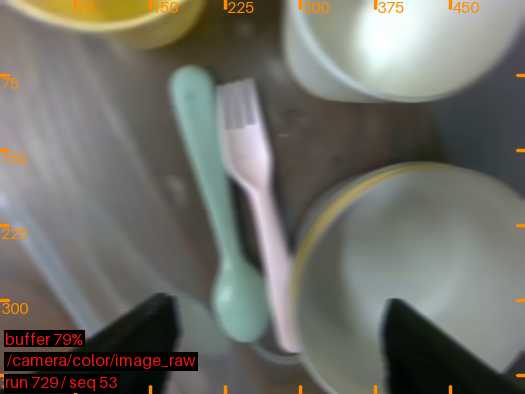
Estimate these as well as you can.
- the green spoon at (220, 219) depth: 0.199 metres.
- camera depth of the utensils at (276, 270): 0.199 metres.
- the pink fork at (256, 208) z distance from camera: 0.198 metres.
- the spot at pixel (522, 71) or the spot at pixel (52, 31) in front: The spot at pixel (52, 31).
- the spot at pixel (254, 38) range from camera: 0.188 metres.
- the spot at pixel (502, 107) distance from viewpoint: 0.210 metres.
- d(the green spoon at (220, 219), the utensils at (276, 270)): 0.042 metres.
